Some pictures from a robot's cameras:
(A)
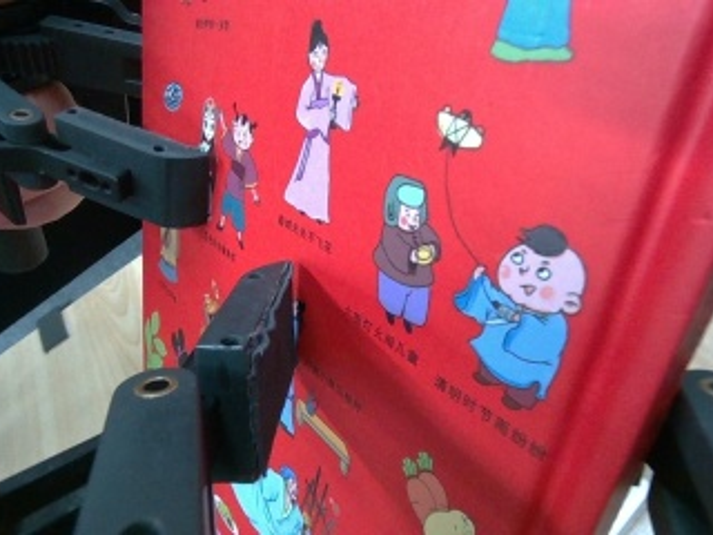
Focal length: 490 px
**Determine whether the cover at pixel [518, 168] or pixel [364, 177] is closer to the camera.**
the cover at pixel [518, 168]

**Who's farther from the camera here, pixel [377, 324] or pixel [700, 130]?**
pixel [377, 324]

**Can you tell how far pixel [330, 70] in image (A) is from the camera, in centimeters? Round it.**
8 cm

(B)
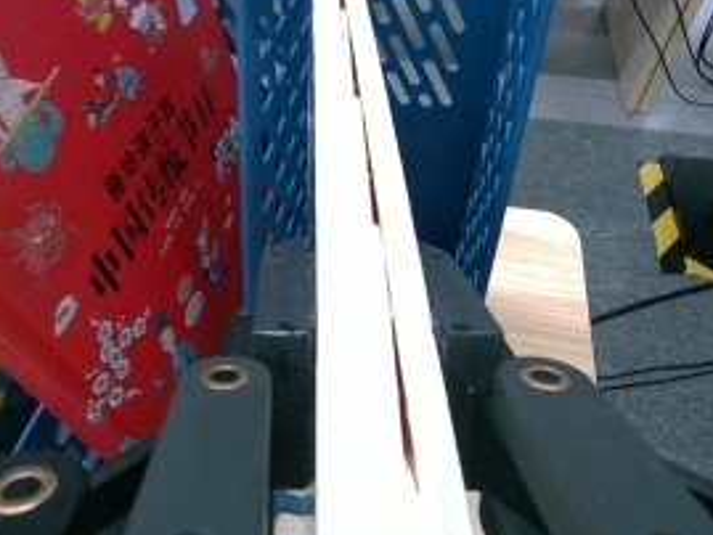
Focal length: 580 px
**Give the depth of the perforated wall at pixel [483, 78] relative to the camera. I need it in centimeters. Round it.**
27 cm

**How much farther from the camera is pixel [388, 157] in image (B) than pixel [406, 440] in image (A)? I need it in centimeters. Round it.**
3 cm

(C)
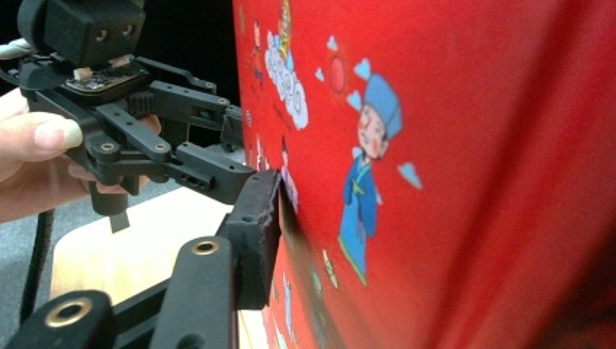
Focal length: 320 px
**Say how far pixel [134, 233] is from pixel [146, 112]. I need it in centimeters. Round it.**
23 cm

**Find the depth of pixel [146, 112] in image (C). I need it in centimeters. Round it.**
19 cm

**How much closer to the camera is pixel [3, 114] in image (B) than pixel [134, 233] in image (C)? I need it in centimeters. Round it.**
23 cm

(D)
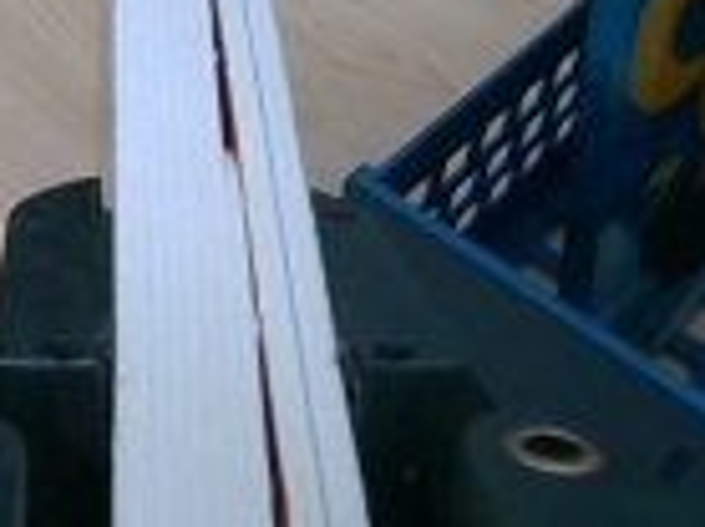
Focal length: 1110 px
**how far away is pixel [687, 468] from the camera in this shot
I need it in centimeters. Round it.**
23 cm

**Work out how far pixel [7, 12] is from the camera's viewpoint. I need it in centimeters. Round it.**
41 cm

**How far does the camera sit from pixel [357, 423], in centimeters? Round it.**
8 cm

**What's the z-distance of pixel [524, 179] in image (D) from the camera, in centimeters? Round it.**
35 cm

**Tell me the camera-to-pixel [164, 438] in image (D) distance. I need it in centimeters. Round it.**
8 cm

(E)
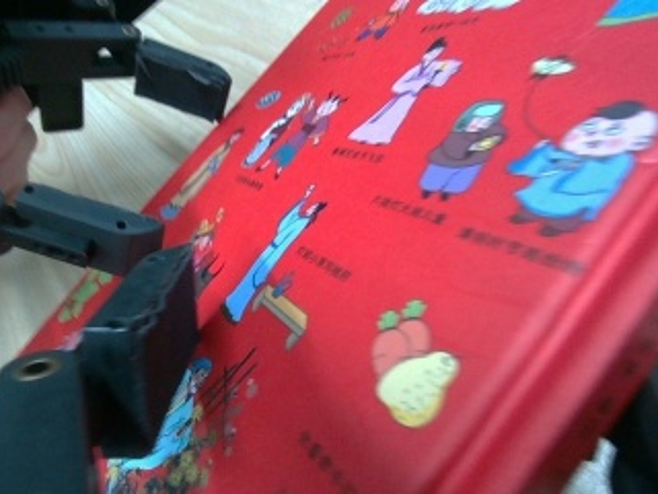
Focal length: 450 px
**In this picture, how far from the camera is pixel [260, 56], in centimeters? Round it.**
25 cm

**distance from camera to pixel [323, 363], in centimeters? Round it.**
7 cm

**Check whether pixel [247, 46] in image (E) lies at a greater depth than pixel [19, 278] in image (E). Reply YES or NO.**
YES

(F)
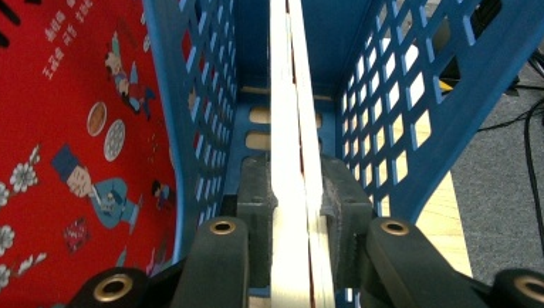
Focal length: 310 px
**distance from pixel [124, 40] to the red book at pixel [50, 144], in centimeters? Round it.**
5 cm

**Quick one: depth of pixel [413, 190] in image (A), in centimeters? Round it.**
7 cm

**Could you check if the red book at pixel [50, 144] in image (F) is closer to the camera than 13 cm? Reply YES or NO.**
YES

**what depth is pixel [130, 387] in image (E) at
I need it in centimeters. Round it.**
7 cm

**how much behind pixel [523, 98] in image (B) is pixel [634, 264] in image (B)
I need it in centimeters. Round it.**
104 cm

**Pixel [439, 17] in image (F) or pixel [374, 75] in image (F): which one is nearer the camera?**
pixel [439, 17] in image (F)

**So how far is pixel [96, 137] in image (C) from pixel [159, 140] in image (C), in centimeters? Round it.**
3 cm

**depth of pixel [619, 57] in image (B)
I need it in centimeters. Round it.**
160 cm

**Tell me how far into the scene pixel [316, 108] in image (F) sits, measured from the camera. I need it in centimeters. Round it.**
25 cm

